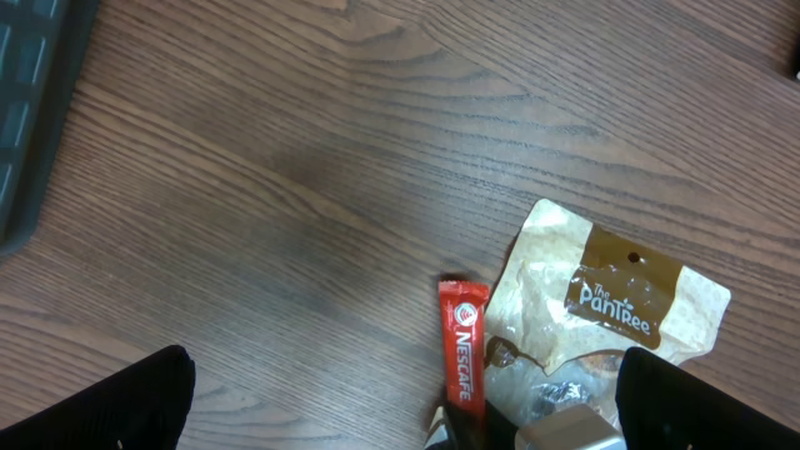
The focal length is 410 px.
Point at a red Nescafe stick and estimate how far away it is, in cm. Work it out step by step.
Position in the image: (463, 295)
Endpoints: (463, 281), (463, 410)
Apparent size = 410 - 281 = 129 px
True size ≈ 8.9 cm
Distance = focal length × true size / apparent size = 410 × 8.9 / 129 = 28.3 cm
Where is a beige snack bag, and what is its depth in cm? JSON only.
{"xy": [593, 295], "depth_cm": 27.6}
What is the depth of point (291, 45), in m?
0.261
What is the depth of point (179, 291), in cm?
28.6
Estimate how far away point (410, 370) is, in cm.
30.1
